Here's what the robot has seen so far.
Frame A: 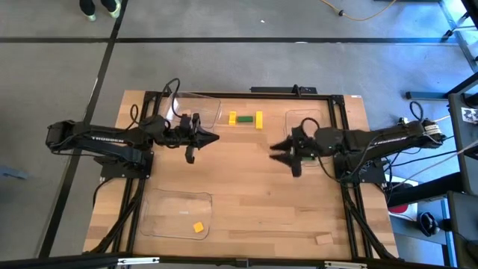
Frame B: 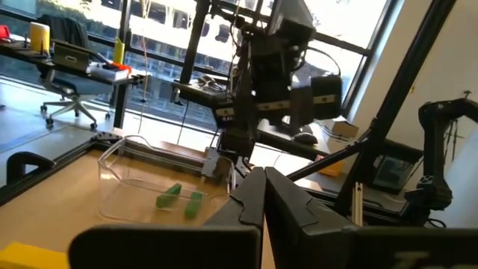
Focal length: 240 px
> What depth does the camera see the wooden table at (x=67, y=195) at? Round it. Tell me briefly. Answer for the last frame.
That's 48 cm.
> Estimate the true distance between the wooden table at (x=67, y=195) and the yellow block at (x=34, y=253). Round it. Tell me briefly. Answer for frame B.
Roughly 16 cm in a straight line.
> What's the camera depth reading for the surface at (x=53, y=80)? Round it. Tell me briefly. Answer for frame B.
The surface at (x=53, y=80) sits about 256 cm away.
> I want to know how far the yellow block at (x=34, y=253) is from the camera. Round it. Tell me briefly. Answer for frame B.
Its depth is about 34 cm.
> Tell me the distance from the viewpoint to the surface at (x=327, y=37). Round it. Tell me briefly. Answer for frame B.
Looks like 333 cm.
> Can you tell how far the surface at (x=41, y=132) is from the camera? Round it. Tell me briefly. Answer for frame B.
236 cm, roughly.
